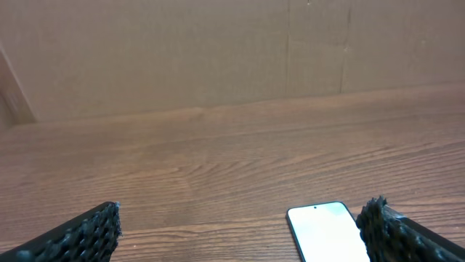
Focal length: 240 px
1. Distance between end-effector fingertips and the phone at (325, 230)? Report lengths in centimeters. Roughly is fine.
22
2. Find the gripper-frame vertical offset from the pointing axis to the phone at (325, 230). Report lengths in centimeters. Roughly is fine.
down: 15
